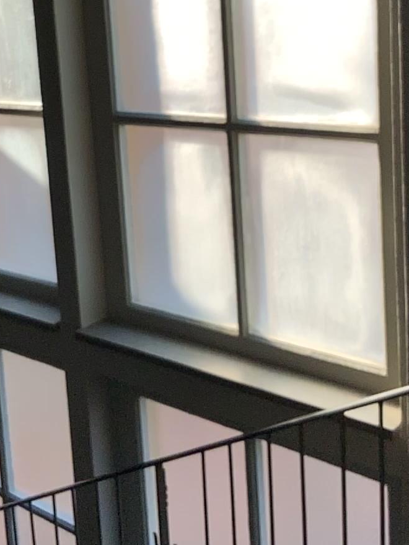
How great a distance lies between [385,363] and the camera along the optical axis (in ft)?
10.7

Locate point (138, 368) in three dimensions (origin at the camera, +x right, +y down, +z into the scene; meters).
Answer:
(-0.27, 0.39, 4.14)

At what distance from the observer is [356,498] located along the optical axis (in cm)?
388

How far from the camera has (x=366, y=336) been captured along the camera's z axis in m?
3.64

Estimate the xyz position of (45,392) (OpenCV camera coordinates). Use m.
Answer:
(-0.76, 0.57, 4.78)

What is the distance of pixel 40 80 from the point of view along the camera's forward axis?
414cm

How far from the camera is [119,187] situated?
14.0 feet

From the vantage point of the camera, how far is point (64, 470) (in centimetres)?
471

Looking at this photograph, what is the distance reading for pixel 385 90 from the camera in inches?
117

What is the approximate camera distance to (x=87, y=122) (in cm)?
414

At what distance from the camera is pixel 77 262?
428 cm

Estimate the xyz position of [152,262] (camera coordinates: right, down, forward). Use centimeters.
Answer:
(-22, -5, 426)
